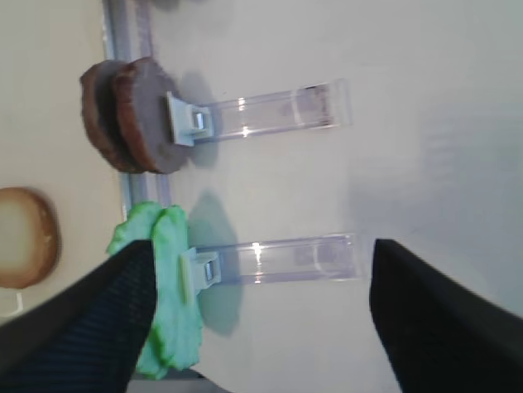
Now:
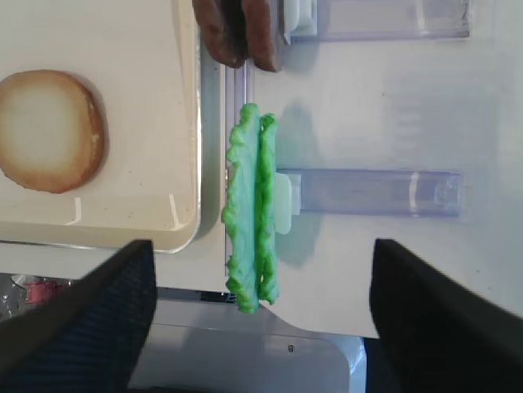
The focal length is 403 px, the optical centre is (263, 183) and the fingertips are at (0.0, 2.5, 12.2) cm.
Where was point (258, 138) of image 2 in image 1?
[150, 230]
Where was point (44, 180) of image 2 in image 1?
[9, 278]
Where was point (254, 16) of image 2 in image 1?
[132, 139]
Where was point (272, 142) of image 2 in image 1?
[167, 229]
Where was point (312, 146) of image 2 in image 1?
[225, 226]
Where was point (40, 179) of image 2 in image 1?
[5, 278]
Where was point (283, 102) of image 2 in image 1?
[196, 192]
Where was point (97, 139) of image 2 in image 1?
[49, 240]
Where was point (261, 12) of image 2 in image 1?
[136, 136]
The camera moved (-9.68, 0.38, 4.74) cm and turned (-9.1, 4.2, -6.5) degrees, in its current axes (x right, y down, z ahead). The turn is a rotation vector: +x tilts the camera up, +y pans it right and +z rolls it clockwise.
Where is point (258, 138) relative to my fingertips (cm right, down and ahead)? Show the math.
In image 1: (150, 230)
Lens distortion: small
Without the rotation = (150, 230) rotated by (9.1, -4.2, 6.5) degrees = (117, 151)
Shift in x = 117 - 258 = -141 px
Pixels from centre = 117 - 263 = -146 px
Depth = (focal length * move right - pixels from centre * move ahead) / shift = (403 * (-9.68) - (-146) * 4.74) / (-141) = (-3901.04 - (-692.04)) / (-141) = -3209 / (-141) = 22.8 cm
Right of the camera = (x - centre x) * depth / focal length = (258 - 263) * 22.8 / 403 = -0.3 cm
Down from the camera = (y - centre y) * depth / focal length = (138 - 183) * 22.8 / 403 = -2.5 cm
From the fingertips = (right, down, depth) - fingertips = (-0.3, -2.5, 22.8) - (0.0, 2.5, 12.2) = (-0.3, -5.0, 10.6) cm
Between the fingers? no
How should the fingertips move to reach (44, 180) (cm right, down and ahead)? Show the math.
In image 1: (9, 278)
Lens distortion: small
Without the rotation = (9, 278) rotated by (9.1, -4.2, 6.5) degrees = (-35, 184)
Shift in x = -35 - 44 = -79 px
Pixels from centre = -35 - 263 = -298 px
Depth = (focal length * move right - pixels from centre * move ahead) / shift = (403 * (-9.68) - (-298) * 4.74) / (-79) = (-3901.04 - (-1412.52)) / (-79) = -2488.52 / (-79) = 31.5 cm
Right of the camera = (x - centre x) * depth / focal length = (44 - 263) * 31.5 / 403 = -17.1 cm
Down from the camera = (y - centre y) * depth / focal length = (180 - 183) * 31.5 / 403 = -0.2 cm
From the fingertips = (right, down, depth) - fingertips = (-17.1, -0.2, 31.5) - (0.0, 2.5, 12.2) = (-17.1, -2.7, 19.3) cm
Between the fingers? no
